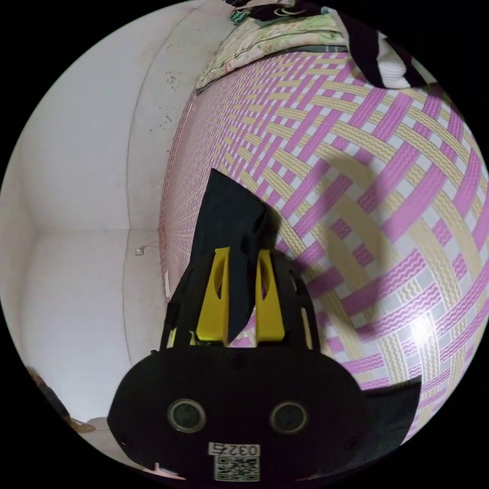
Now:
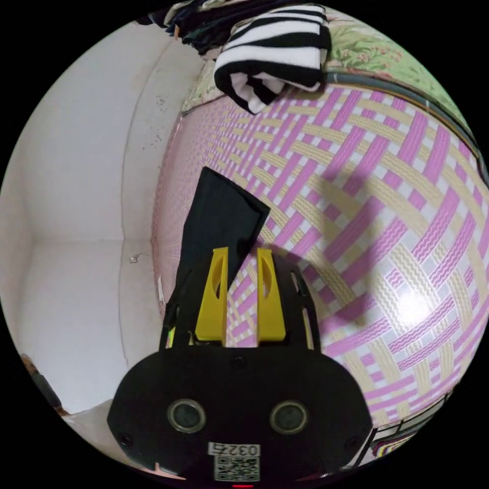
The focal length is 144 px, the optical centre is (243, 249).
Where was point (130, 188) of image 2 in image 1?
[136, 175]
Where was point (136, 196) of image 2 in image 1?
[143, 183]
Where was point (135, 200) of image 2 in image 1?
[142, 188]
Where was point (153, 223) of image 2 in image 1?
[161, 212]
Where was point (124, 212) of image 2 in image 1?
[130, 200]
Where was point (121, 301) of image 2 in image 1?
[125, 293]
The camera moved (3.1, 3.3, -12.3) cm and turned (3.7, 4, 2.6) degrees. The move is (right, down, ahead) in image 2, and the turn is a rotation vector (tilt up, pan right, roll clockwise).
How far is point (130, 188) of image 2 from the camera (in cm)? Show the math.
Match in image 1: (136, 175)
Lens distortion: too large to triangulate
Estimated depth ~ 131.1 cm
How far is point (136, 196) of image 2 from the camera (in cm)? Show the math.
Match in image 1: (143, 183)
Lens distortion: too large to triangulate
Estimated depth ~ 143.2 cm
